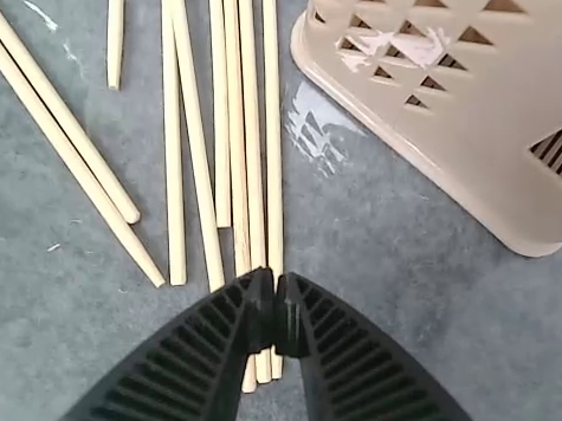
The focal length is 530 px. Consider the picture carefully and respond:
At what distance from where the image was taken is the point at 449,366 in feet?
0.68

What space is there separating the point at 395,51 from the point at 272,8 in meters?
0.08

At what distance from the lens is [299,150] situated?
8.63 inches

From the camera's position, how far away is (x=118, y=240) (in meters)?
0.20

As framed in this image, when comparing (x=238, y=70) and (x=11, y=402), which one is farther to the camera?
(x=238, y=70)

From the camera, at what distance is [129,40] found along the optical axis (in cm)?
22.1

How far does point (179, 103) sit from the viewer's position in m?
0.22

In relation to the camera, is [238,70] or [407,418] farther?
[238,70]

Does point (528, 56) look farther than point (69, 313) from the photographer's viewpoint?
No

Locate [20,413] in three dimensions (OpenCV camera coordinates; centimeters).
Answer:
(-8.8, 6.9, 19.1)

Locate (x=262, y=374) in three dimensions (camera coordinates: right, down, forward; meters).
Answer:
(-0.007, 0.060, 0.199)

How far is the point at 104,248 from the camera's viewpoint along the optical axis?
0.20m

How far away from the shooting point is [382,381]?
0.305ft

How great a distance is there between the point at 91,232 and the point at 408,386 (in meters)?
0.15

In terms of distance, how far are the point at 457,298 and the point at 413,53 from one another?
0.334 feet

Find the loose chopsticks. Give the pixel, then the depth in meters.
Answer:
(223, 103), 0.215 meters

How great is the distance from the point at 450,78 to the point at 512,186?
0.05 metres

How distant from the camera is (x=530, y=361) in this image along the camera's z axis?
8.29 inches

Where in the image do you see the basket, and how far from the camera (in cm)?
[496, 67], 14.5 cm
